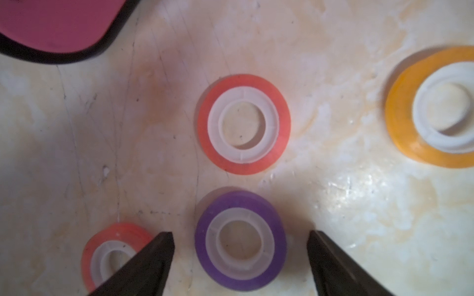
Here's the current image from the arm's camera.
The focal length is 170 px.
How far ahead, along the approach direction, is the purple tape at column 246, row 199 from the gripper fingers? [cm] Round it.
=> It's 1 cm.
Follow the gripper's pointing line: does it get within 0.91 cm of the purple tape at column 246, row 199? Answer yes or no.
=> No
